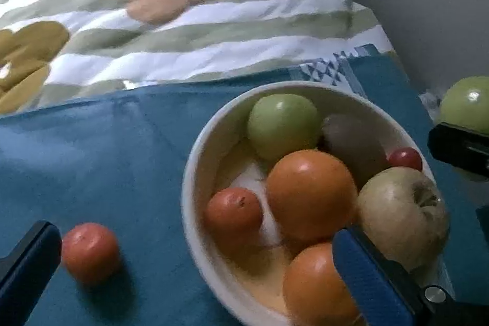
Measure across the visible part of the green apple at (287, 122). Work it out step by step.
Physical size ≈ 5.2 cm
Edges: (247, 136), (317, 112)
Apparent size = √((317 − 247)² + (136 − 112)²) = 74 px
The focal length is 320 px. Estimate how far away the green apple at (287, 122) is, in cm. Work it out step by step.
Depth = focal length × physical size / apparent size = 320 × 5.2 / 74 = 22.5 cm
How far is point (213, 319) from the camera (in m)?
0.180
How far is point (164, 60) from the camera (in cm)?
57.5
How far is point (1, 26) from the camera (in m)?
0.588
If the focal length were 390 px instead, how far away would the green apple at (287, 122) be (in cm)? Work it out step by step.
Depth = focal length × physical size / apparent size = 390 × 5.2 / 74 = 27.4 cm
